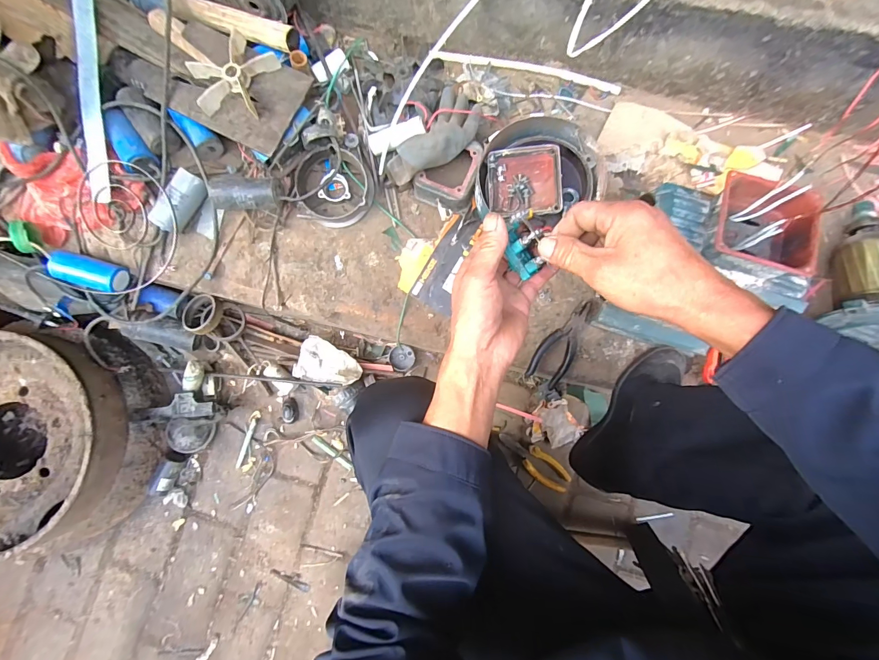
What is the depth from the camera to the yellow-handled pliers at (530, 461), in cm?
76.5
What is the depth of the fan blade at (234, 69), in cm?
58.2
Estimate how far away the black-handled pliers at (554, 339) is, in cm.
63.1
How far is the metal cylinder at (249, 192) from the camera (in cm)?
62.2
